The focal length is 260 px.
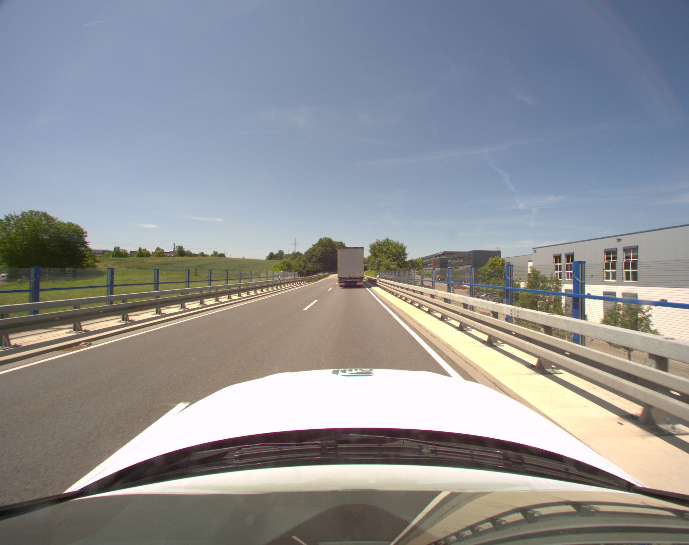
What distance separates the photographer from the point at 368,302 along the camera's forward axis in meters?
13.0

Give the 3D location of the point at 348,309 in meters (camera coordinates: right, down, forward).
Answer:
(-0.04, 1.55, 10.53)

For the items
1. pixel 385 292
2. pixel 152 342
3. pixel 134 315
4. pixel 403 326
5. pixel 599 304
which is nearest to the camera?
pixel 152 342

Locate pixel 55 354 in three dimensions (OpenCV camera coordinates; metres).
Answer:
(-5.58, 1.56, 4.89)

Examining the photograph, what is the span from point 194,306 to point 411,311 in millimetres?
9046

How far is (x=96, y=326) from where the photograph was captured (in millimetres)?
6894

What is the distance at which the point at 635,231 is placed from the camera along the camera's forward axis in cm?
3841

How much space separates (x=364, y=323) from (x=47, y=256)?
311 feet

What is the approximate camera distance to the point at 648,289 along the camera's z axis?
3678cm

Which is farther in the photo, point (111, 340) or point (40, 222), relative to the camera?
point (40, 222)

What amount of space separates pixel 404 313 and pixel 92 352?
8.27 metres

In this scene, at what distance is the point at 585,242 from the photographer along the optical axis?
154 feet

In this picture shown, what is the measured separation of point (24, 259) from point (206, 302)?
8529 cm

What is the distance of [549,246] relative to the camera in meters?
55.9

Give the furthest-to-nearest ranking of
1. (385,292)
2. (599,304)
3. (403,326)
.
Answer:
(599,304) → (385,292) → (403,326)

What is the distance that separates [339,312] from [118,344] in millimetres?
6299

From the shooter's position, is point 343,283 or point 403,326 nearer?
point 403,326

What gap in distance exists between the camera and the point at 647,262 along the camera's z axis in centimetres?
3697

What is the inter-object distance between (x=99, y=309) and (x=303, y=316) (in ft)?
17.8

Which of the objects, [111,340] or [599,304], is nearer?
[111,340]

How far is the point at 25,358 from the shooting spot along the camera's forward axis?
4701 millimetres

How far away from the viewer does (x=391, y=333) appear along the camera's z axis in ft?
20.8

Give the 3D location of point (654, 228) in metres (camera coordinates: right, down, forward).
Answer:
(42.75, -5.81, 36.15)
